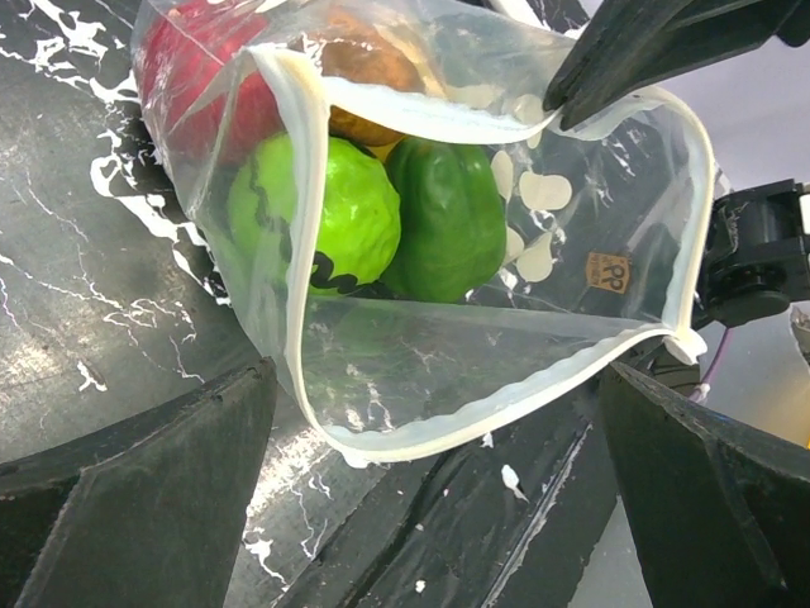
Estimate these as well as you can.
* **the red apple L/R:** left
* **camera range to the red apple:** 21.5 cm
